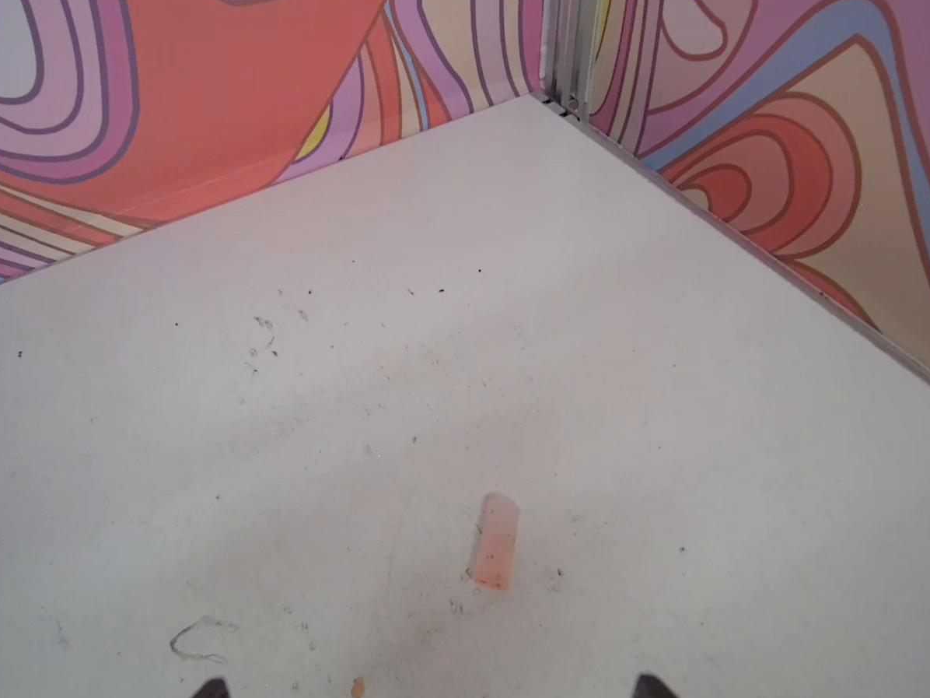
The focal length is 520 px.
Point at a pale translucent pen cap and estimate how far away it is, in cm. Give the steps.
Location: (497, 540)
Opposite edges: (489, 587), (503, 495)
Size in pixels = √((503 − 489)² + (587 − 495)²) = 93 px
True size ≈ 4.1 cm
Depth = focal length × true size ÷ size in pixels = 520 × 4.1 ÷ 93 = 22.9 cm
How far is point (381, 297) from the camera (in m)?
0.354
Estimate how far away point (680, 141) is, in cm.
44.0
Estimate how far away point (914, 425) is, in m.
0.255
